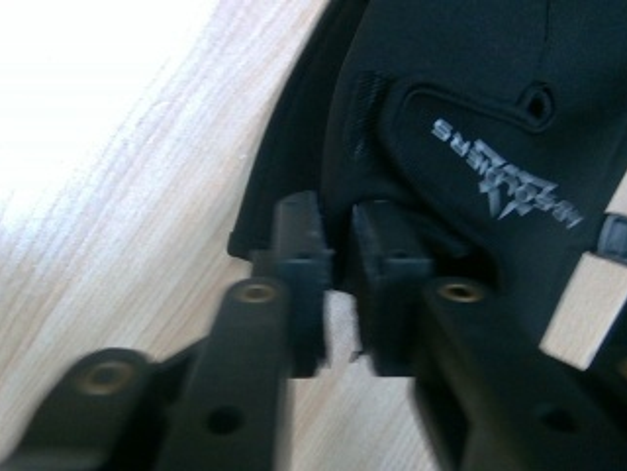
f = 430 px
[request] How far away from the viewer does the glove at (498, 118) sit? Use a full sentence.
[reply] Relative to the camera, the glove at (498, 118) sits at a depth of 0.104 m.
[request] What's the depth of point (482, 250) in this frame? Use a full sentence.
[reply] The image puts point (482, 250) at a depth of 0.104 m.
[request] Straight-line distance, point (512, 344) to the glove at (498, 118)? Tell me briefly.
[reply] Straight-line distance, point (512, 344) to the glove at (498, 118): 0.063 m.
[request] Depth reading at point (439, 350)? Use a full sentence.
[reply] The camera's distance to point (439, 350) comes out to 0.069 m.
